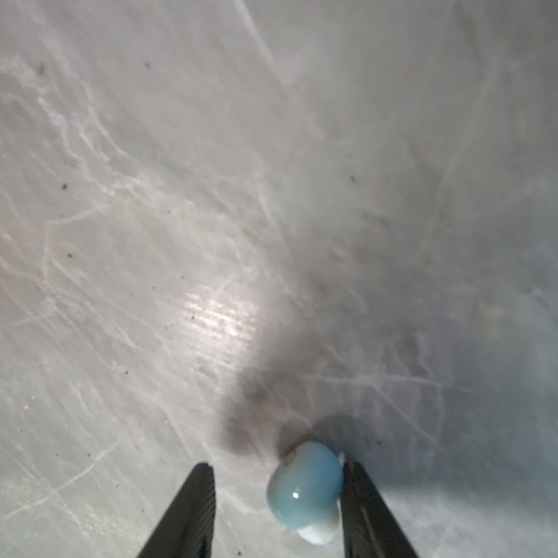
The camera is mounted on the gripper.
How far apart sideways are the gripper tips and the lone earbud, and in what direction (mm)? 7 to the right
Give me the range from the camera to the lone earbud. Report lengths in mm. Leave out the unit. 89
